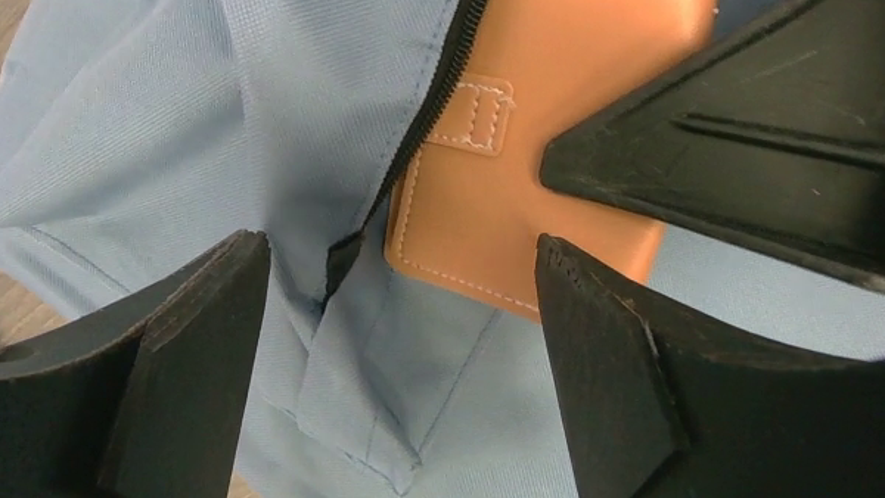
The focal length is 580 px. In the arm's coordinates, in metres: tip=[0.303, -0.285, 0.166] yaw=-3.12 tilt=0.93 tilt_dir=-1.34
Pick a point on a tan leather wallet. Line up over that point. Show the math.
Tan leather wallet: pixel (561, 115)
Going straight down, the gripper lands at: (422, 240)
Gap right in the image ≈ 0.040 m
Gap up in the image ≈ 0.034 m
Image right, in the arm's axes = (cos(yaw), sin(yaw)) = (cos(-3.12), sin(-3.12)) = (-1.000, -0.022)
Image up, in the arm's axes = (-sin(yaw), cos(yaw)) = (0.022, -1.000)
Move = gap right · image right + gap up · image up = 0.040 · (-1.000, -0.022) + 0.034 · (0.022, -1.000) = (-0.039, -0.035) m
New position = tip + move = (0.303, -0.285) + (-0.039, -0.035) = (0.264, -0.320) m
Length of the move = √((-0.039)² + (-0.035)²) = 0.052 m
Lined up already (within 0.02 m)? 0.052 ≥ 0.02, so no
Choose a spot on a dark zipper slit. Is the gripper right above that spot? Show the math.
Dark zipper slit: pixel (472, 13)
Going straight down, the gripper lands at: (422, 240)
Gap right in the image ≈ 0.017 m
Gap up in the image ≈ 0.063 m
Image right, in the arm's axes = (cos(yaw), sin(yaw)) = (cos(-3.12), sin(-3.12)) = (-1.000, -0.022)
Image up, in the arm's axes = (-sin(yaw), cos(yaw)) = (0.022, -1.000)
Move = gap right · image right + gap up · image up = 0.017 · (-1.000, -0.022) + 0.063 · (0.022, -1.000) = (-0.016, -0.063) m
New position = tip + move = (0.303, -0.285) + (-0.016, -0.063) = (0.287, -0.348) m
Length of the move = √((-0.016)² + (-0.063)²) = 0.065 m
Lined up (within 0.02 m)? 0.065 ≥ 0.02, so no
